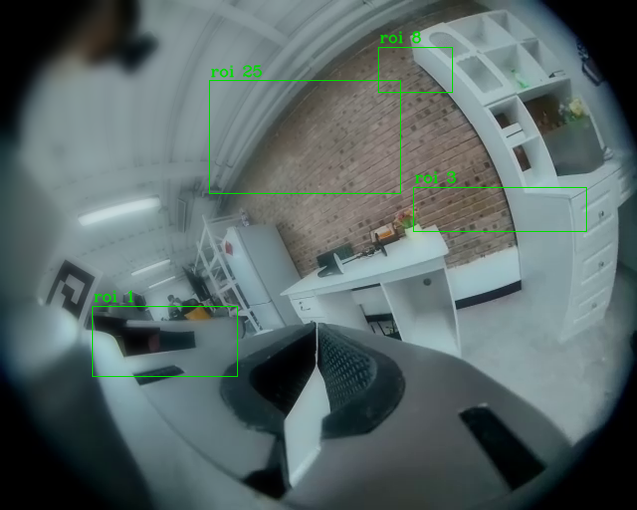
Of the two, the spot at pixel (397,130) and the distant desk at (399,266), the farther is the spot at pixel (397,130).
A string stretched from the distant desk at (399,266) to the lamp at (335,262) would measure 14.8 inches.
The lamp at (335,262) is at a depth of 34.6 inches.
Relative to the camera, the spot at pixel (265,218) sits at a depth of 75.9 inches.
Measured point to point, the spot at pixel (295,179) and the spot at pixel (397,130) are 41.2 inches apart.
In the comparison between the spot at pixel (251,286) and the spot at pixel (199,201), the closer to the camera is the spot at pixel (251,286).
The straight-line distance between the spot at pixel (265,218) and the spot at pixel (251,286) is 36.5 inches.
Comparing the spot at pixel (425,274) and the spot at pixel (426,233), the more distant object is the spot at pixel (425,274).
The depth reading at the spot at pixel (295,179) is 58.2 inches.
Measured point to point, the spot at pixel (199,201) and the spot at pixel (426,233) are 119.8 inches apart.
